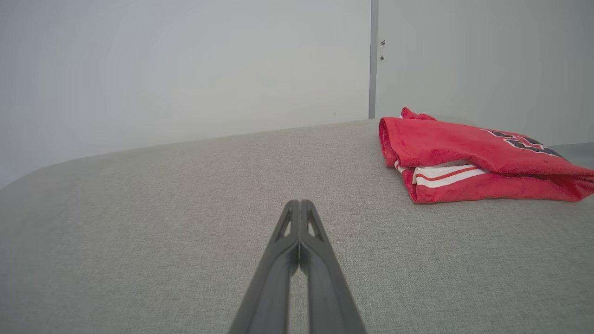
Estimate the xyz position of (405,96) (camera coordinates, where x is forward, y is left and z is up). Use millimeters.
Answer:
(709, -337, 276)

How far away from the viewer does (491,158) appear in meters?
0.249

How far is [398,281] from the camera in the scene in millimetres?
185

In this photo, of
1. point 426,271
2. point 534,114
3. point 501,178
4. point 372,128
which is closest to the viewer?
point 426,271

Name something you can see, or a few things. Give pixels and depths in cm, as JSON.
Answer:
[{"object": "folded red garment", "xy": [464, 148], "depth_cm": 26.7}, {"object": "grey desk", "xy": [139, 232], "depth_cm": 26.6}]

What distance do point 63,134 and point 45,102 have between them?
109 mm

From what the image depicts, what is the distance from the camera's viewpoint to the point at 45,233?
0.295 metres

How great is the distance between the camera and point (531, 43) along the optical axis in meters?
0.615

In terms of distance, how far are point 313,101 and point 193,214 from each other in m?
0.509

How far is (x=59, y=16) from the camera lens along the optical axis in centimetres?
55.5

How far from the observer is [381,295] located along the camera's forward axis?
0.179 m

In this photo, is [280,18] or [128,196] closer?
[128,196]

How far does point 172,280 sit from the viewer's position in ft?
0.696

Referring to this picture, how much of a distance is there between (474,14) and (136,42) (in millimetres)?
910

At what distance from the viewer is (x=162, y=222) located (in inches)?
10.72

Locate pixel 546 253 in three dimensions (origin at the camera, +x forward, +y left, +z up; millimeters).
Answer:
(186, -214, -59)

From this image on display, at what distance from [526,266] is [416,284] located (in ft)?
0.304

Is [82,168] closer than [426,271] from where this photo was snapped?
No
